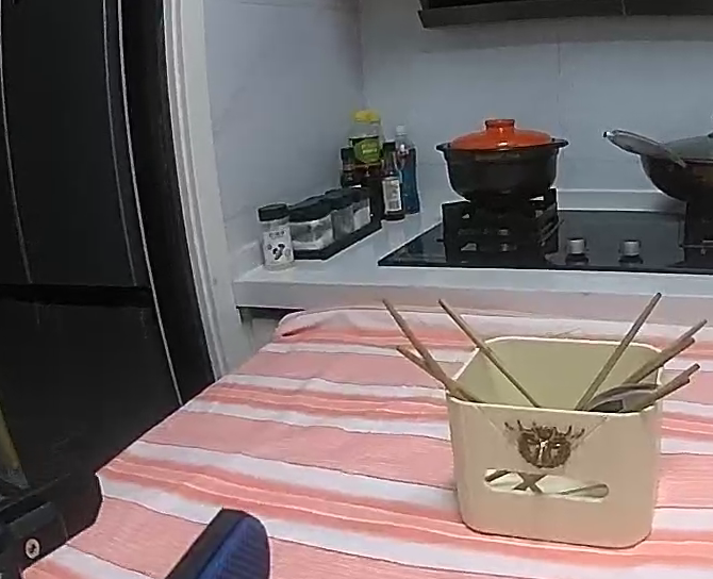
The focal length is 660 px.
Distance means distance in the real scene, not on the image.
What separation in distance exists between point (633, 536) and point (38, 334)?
1.422 meters

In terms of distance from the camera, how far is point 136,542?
0.562 metres

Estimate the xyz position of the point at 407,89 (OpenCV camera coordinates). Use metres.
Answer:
(0.105, -0.475, 1.519)

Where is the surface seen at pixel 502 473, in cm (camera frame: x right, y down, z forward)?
(10.9, 14.1, 48.0)

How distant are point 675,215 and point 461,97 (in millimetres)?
564

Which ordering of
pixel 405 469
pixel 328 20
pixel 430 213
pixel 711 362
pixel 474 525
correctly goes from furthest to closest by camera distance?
pixel 430 213
pixel 328 20
pixel 711 362
pixel 405 469
pixel 474 525

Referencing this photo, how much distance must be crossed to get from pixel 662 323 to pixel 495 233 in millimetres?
410

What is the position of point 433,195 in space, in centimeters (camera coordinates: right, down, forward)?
(18.2, -22.6, 156.3)

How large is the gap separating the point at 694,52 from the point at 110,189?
3.958ft

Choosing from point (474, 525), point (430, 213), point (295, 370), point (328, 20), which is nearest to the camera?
point (474, 525)

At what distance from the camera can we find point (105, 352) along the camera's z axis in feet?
4.350

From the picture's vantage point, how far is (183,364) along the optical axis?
3.953 feet

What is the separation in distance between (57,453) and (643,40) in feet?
5.731

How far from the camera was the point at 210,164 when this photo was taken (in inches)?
43.20

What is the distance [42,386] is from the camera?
1.532 m

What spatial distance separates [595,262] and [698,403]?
0.397 m

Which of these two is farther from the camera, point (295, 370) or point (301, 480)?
point (295, 370)

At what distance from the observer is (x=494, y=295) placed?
931mm

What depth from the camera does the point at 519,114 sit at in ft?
4.623

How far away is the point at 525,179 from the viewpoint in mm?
1150

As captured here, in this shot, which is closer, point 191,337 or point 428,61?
point 191,337

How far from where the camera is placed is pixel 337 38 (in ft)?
4.701

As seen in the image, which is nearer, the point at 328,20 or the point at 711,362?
the point at 711,362
